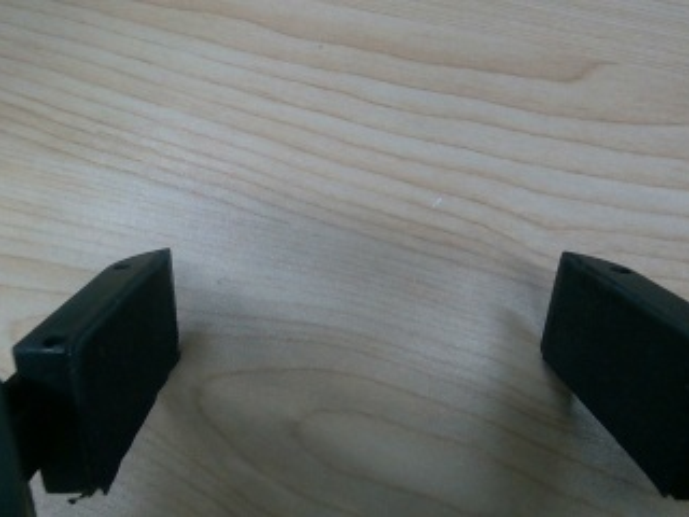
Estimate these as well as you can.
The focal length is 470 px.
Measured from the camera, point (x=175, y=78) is 13.7cm away.
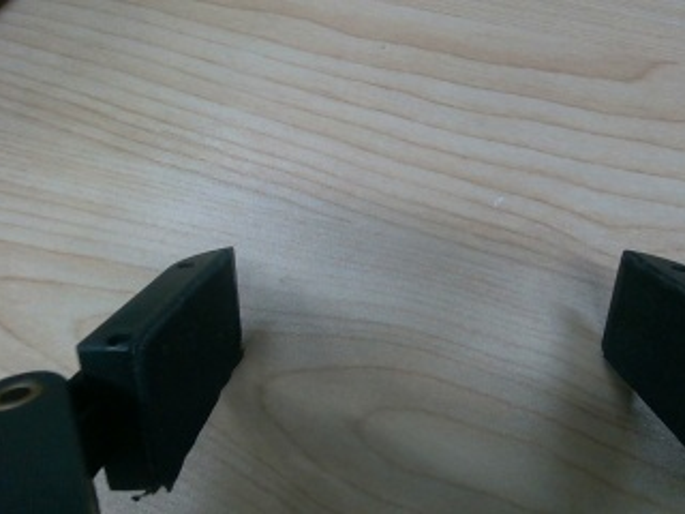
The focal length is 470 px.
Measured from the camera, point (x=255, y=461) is 9.2cm away.
